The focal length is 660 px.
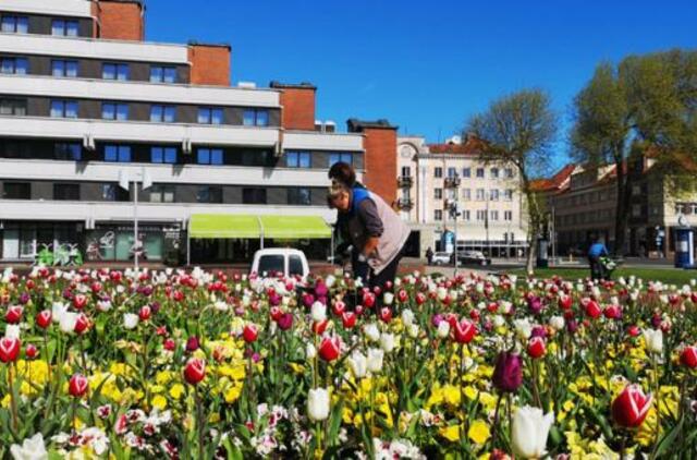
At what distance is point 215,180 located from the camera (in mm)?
45875

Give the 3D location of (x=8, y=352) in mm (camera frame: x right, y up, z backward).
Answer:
(-1164, -419, -2260)

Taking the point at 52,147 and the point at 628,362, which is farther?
the point at 52,147

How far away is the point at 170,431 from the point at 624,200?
4116 cm

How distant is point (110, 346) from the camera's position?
4.60 metres

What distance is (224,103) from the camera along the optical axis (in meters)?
46.0

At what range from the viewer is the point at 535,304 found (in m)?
4.39

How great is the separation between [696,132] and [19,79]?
40302 millimetres

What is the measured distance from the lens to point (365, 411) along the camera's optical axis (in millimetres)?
2525

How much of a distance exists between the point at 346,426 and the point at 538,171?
35822mm

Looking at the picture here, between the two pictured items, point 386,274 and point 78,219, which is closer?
point 386,274

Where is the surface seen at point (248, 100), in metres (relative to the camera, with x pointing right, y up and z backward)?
(-6.99, 9.05, -46.31)

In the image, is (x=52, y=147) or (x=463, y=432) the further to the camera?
(x=52, y=147)

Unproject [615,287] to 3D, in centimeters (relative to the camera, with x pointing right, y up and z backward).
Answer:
(407, -87, -1006)

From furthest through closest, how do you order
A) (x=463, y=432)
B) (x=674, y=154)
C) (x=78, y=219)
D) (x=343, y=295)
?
(x=78, y=219) → (x=674, y=154) → (x=343, y=295) → (x=463, y=432)

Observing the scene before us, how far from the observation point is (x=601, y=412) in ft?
8.58

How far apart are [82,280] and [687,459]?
7.82 metres

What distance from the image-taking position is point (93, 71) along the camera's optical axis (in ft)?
144

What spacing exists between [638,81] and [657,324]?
36652 millimetres

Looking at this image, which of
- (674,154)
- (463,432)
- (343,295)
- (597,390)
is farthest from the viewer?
(674,154)

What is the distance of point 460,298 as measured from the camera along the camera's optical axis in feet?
24.5

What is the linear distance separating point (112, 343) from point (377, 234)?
253cm

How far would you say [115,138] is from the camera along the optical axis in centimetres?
4372
